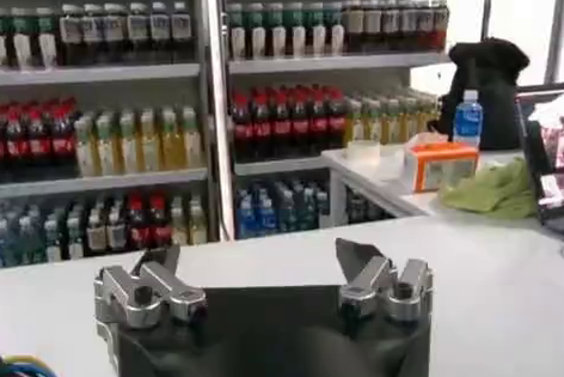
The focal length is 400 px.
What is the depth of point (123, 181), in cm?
133.8
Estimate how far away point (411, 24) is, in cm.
147.2
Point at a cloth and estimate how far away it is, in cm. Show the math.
Position in the image: (497, 194)
Edges: (479, 170), (493, 216)
Size in pixels = √((493 - 479)² + (216 - 170)²) = 48 px
True size ≈ 9.5 cm
Distance = focal length × true size / size in pixels = 400 × 9.5 / 48 = 79.2 cm
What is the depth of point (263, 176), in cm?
165.7
